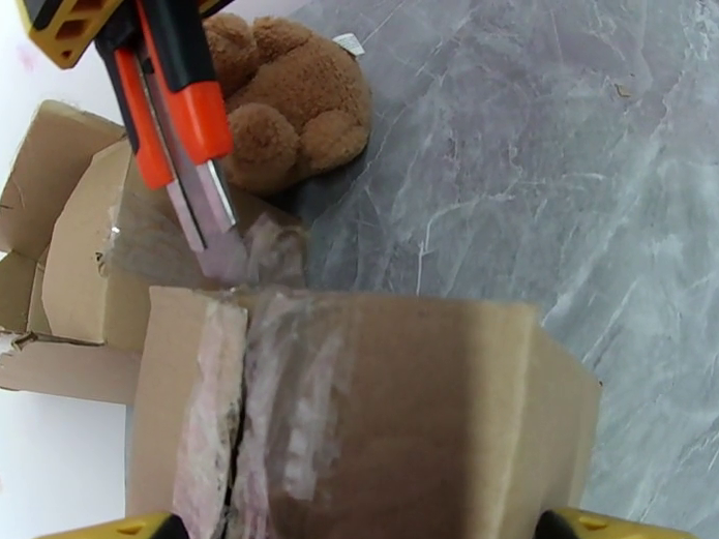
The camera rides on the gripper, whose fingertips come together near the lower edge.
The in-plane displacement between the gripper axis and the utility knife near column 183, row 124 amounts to 4.5 cm left and 8.6 cm up.
